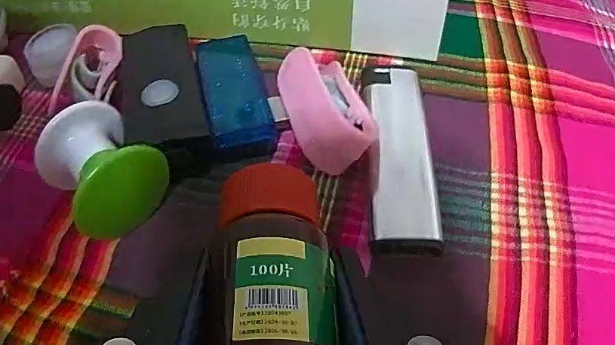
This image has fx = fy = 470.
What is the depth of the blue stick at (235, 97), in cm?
16.4
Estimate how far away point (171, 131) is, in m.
0.14
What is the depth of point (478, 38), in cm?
19.5
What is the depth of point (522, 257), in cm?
12.3
